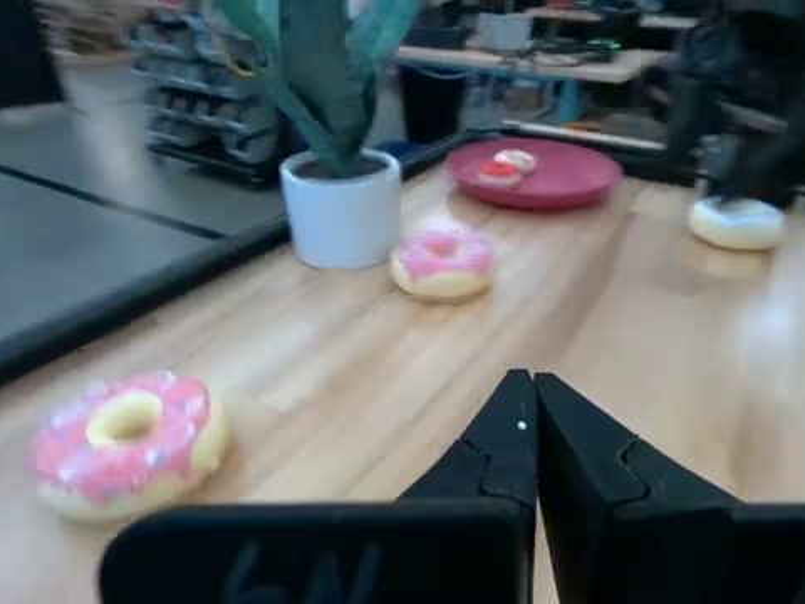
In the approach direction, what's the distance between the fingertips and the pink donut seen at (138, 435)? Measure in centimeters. around 13 centimeters
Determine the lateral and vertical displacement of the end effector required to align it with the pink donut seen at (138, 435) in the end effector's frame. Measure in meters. left: 0.18 meters and down: 0.09 meters
